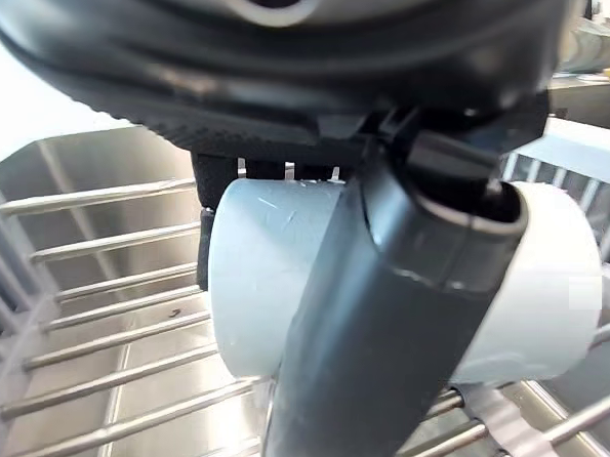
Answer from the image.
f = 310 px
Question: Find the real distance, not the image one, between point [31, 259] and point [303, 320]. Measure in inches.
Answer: 8.3 in

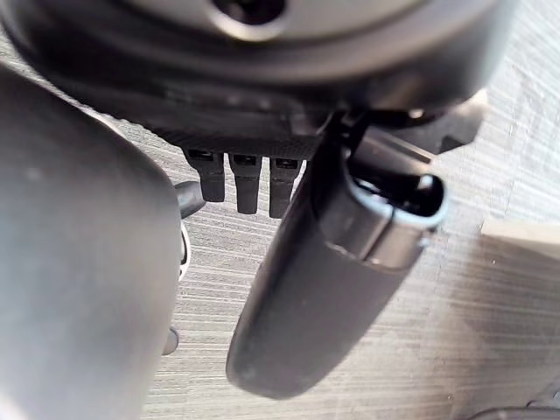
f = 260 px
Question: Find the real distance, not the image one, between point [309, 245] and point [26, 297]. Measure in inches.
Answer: 2.7 in

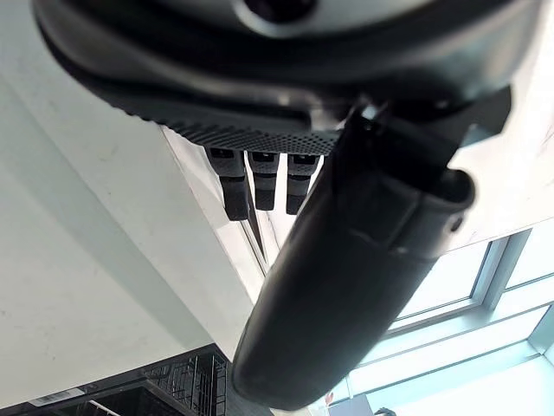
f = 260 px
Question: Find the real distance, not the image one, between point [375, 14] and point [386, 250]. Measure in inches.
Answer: 1.6 in

